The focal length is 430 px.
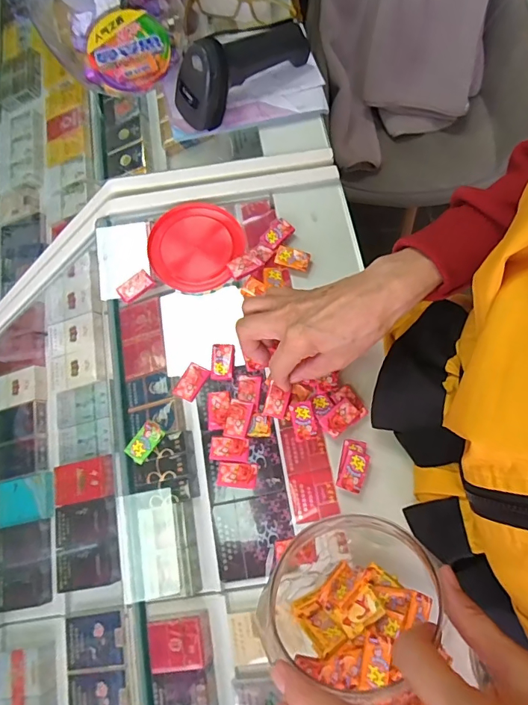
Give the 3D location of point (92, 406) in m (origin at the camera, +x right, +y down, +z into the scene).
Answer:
(-0.251, 0.077, 0.673)

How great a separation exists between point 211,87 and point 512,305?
42.3 centimetres

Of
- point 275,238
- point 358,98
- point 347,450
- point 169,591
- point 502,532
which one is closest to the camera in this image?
point 502,532

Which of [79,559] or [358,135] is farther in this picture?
[358,135]

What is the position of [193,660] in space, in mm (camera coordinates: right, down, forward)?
(-80, 368, 547)

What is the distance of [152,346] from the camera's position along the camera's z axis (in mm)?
647

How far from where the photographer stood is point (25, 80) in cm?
87.5

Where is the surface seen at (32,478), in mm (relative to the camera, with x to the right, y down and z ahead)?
(-338, 183, 684)

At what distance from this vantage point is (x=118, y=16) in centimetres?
41.3

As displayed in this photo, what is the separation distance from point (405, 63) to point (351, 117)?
6.44 inches

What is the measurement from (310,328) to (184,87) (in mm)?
338

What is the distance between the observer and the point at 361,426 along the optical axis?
1.389 feet

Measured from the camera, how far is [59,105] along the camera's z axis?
826 mm

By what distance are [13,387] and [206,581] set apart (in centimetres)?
42.6

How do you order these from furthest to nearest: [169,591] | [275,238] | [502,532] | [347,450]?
[169,591] → [275,238] → [347,450] → [502,532]

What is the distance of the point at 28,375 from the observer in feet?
2.36

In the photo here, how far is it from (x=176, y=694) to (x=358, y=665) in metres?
0.33

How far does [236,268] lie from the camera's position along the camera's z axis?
1.463ft

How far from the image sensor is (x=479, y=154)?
0.95 metres

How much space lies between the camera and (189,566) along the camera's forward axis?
0.56m

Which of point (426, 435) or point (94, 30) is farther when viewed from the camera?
point (94, 30)

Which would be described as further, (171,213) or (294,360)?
(171,213)

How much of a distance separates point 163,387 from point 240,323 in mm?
290
